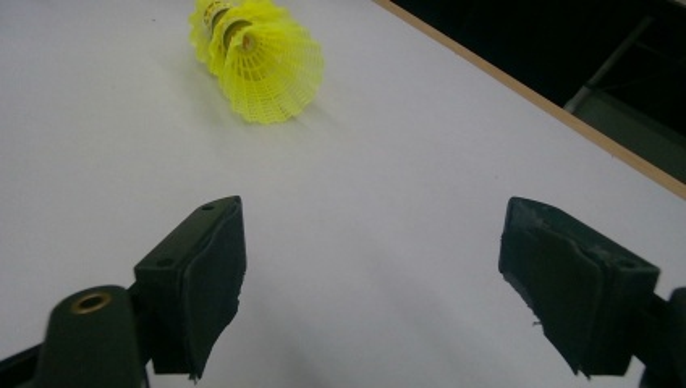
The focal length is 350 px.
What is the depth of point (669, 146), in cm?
133.5
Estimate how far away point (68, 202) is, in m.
0.157
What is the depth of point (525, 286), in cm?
8.7
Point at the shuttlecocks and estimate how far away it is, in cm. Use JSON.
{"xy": [259, 62], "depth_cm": 24.0}
